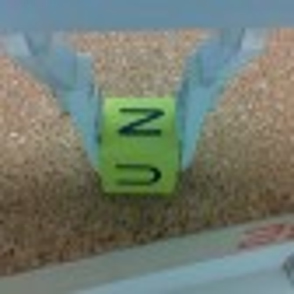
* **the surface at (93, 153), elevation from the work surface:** 2.2 cm.
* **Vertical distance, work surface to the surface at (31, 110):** 0.0 cm.
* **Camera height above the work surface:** 16.5 cm.
